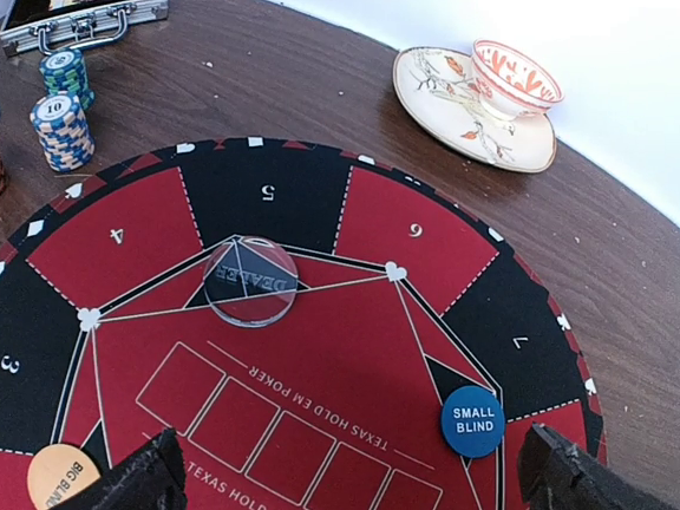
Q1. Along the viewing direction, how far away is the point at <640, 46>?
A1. Roughly 329 mm from the viewpoint.

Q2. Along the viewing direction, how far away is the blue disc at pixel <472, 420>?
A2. Roughly 234 mm from the viewpoint.

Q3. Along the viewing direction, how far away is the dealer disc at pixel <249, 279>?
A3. Roughly 248 mm from the viewpoint.

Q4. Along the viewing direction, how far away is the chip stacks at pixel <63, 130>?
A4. Roughly 230 mm from the viewpoint.

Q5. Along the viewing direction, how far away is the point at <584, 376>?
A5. Roughly 274 mm from the viewpoint.

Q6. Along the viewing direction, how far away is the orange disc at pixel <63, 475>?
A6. Roughly 162 mm from the viewpoint.

